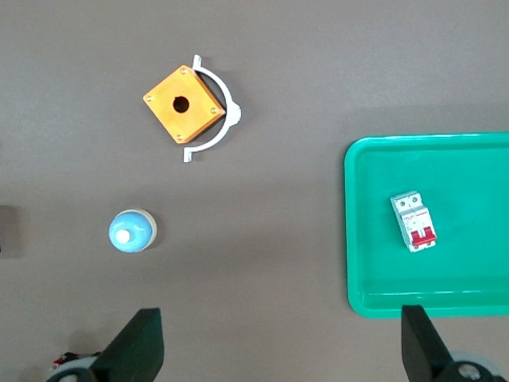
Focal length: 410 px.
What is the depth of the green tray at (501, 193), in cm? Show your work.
True size ≈ 26.3 cm
Opposite edges: (462, 133), (467, 314)
Apparent size = √((467 − 462)² + (314 − 133)²) = 181 px
Depth = focal length × true size / apparent size = 410 × 26.3 / 181 = 59.6 cm
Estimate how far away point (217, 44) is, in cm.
57.9
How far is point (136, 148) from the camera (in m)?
0.596
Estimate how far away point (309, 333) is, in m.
0.619
